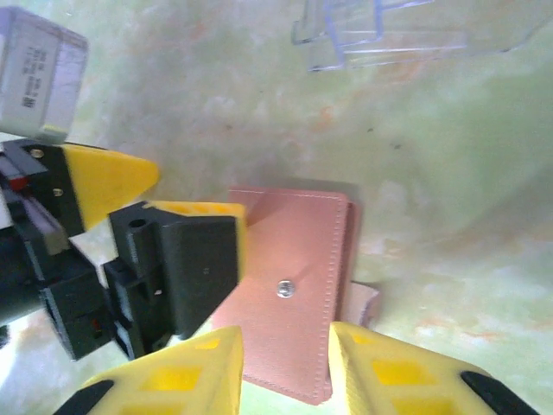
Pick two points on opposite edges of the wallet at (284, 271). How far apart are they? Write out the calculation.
True span ≈ 10.9 cm
Endpoints: (269, 389), (296, 190)
Apparent span = √((296 - 269)² + (389 - 190)²) = 201 px
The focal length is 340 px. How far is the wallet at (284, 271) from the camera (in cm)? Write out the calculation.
Depth = focal length × true span / apparent span = 340 × 10.9 / 201 = 18.4 cm
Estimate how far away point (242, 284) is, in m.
0.195
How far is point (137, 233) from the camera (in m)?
0.117
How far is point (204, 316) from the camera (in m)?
0.148
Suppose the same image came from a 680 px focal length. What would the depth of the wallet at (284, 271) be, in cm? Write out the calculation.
Depth = focal length × true span / apparent span = 680 × 10.9 / 201 = 36.9 cm
